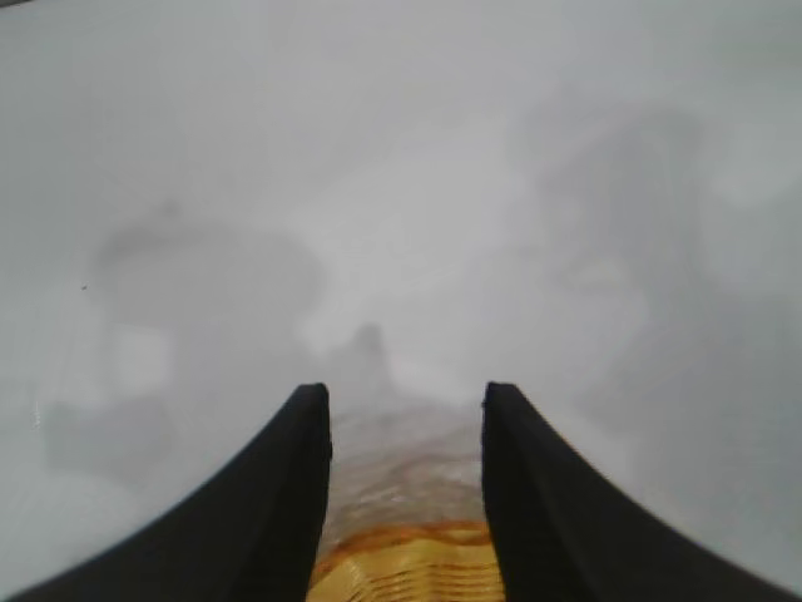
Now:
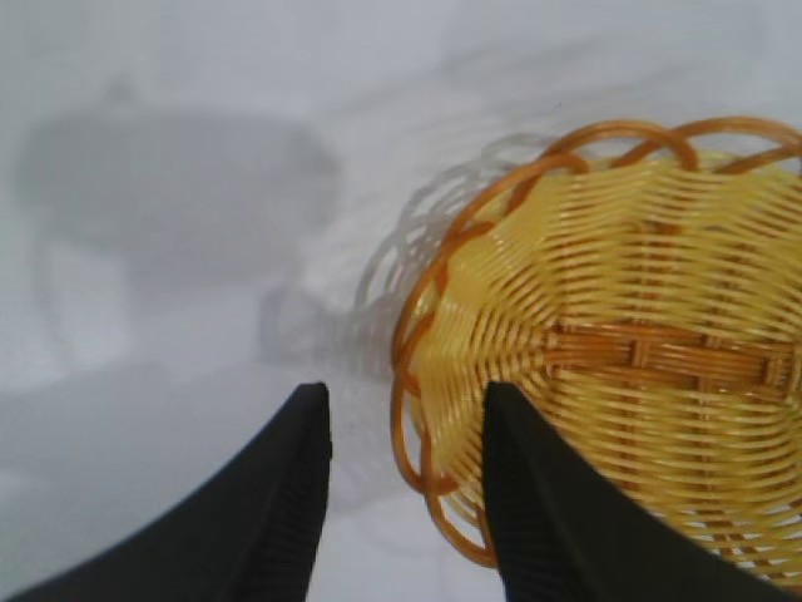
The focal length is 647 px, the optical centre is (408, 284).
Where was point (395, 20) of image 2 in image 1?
[268, 398]
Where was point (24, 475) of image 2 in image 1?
out of view
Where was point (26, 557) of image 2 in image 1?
out of view
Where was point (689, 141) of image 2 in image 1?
hidden
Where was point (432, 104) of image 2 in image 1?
hidden
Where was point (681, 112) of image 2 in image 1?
hidden
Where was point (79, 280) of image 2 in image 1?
out of view
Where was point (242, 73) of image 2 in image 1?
[147, 447]
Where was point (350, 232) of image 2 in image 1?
hidden
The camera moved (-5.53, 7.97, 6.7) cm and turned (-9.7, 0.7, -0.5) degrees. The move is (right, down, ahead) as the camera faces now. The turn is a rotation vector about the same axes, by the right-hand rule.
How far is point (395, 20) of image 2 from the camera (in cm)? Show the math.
In image 1: (268, 398)
Lens distortion: small
Without the rotation = (268, 398) rotated by (9.7, -0.7, 0.5) degrees = (261, 286)
Disparity in y = 286 - 20 = 266 px
Pixels from centre = 286 - 284 = 2 px
Depth = (focal length * move down - pixels from centre * move ahead) / disparity = (647 * 7.97 - 2 * 6.7) / 266 = (5156.59 - 13.4) / 266 = 5143.19 / 266 = 19.3 cm
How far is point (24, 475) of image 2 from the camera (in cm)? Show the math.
In image 1: out of view, so can't triangulate
Depth ~ 18.6 cm
